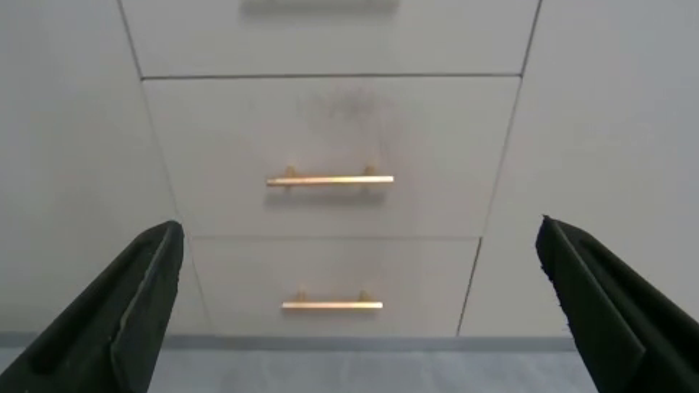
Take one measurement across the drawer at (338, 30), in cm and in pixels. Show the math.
True size ≈ 39.3 cm
Edge pixels: (130, 30), (529, 30)
Size in the image = 529 − 130 = 399 px
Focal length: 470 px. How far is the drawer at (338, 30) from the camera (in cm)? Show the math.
Depth = focal length × true size / size in the image = 470 × 39.3 / 399 = 46.3 cm
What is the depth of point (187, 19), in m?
0.455
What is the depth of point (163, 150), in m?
0.563
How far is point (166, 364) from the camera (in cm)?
82.9
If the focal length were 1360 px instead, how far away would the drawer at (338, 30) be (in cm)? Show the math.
Depth = focal length × true size / size in the image = 1360 × 39.3 / 399 = 134.0 cm
